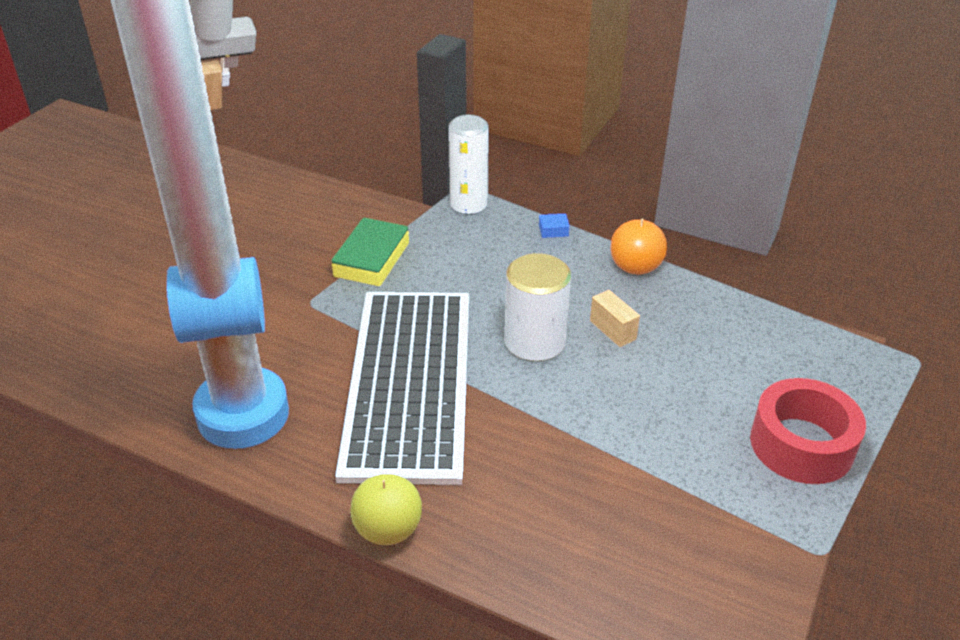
The block near (213, 83) — depth (inches)?
=> Somewhere near 44.7 inches.
depth from camera for the can near (468, 164)
(in inches)
=> 51.3 inches, roughly.
Distance of the keyboard near (408, 390) from the lens (inches)?
=> 42.2 inches from the camera.
